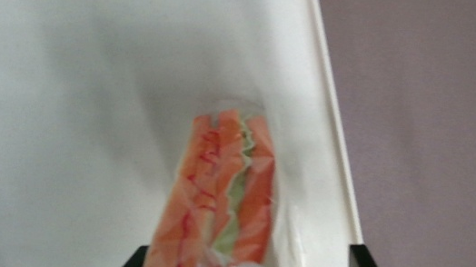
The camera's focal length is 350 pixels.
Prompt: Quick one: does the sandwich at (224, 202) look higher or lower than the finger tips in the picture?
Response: The sandwich at (224, 202) is higher in the picture.

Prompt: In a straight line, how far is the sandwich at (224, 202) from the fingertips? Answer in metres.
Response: The sandwich at (224, 202) is 0.031 metres away.

